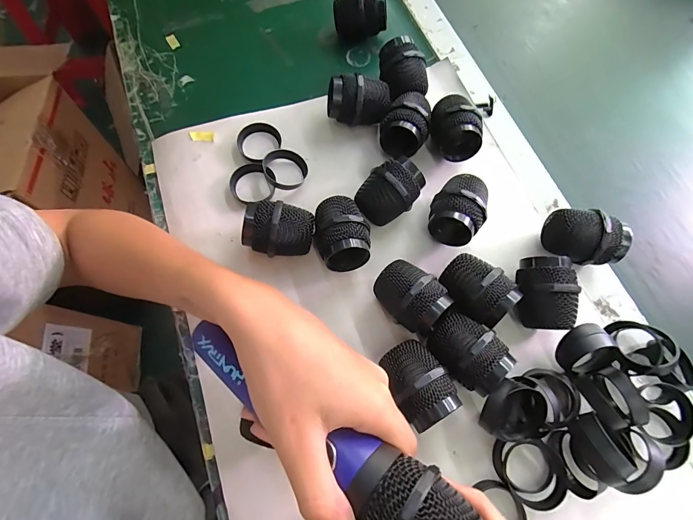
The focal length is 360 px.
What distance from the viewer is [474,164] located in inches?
14.27

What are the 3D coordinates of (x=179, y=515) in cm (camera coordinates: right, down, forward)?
(-15.2, 23.2, 32.6)

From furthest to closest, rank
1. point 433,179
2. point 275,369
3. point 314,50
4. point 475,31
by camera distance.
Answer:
point 475,31 → point 314,50 → point 433,179 → point 275,369

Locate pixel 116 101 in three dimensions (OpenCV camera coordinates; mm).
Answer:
(-774, -534, 1205)

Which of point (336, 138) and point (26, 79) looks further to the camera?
point (26, 79)

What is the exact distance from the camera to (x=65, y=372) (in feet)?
0.819

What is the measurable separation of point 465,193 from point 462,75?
19.5cm

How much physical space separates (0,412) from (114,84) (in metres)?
1.255

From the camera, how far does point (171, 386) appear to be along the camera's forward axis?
461mm

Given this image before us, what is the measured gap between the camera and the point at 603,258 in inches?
12.15

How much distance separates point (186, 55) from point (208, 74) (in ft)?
0.129

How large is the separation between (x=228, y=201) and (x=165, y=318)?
0.842 m

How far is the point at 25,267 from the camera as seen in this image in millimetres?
257

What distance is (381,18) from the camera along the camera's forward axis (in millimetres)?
407

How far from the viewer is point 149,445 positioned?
30.6cm

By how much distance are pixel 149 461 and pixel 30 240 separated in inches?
7.99

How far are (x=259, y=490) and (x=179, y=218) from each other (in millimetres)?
246

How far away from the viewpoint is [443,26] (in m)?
0.448

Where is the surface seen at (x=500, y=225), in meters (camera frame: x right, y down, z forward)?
(0.146, -0.033, 0.340)

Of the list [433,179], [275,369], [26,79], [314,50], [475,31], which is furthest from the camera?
[475,31]

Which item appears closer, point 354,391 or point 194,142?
point 354,391

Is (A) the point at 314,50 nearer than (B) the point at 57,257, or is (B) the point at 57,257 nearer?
(B) the point at 57,257

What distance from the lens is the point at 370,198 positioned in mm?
319
